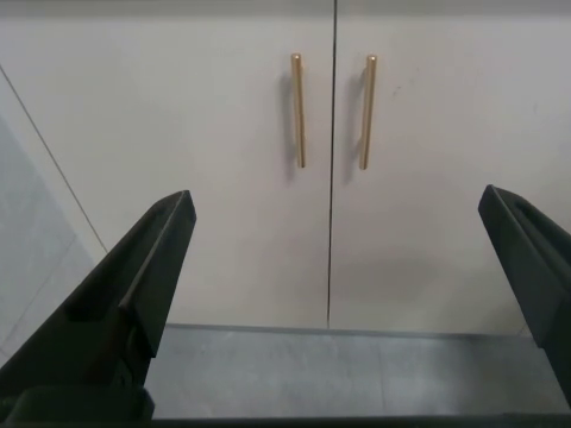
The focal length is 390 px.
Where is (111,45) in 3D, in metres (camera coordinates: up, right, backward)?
(0.179, -0.185, -0.422)

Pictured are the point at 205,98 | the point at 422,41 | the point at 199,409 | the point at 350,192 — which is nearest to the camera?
the point at 422,41

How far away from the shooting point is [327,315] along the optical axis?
30.00 inches

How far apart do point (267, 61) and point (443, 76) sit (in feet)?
0.617

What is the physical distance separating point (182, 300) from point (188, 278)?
79 mm

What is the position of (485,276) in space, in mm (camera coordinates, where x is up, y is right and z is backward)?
(-106, 340, -634)

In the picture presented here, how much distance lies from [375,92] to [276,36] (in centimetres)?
12.0

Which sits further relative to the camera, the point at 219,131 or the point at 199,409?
the point at 199,409

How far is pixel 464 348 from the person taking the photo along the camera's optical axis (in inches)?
33.83

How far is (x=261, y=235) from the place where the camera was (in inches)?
24.06

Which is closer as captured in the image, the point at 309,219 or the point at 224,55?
the point at 224,55

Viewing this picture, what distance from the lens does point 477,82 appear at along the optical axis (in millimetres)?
403

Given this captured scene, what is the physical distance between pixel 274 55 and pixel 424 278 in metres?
0.446

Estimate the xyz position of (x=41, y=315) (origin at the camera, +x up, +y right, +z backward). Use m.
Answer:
(-0.153, -0.367, -0.598)

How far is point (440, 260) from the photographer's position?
615 millimetres

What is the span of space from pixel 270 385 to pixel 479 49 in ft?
2.432

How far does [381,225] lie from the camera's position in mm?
569

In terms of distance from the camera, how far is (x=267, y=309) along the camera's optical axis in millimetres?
764

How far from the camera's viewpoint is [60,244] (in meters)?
0.626

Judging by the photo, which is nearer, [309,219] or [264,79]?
[264,79]

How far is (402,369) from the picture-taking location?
838 millimetres

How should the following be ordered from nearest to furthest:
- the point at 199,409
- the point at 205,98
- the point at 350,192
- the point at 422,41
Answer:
the point at 422,41
the point at 205,98
the point at 350,192
the point at 199,409

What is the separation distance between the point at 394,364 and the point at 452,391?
13.1cm
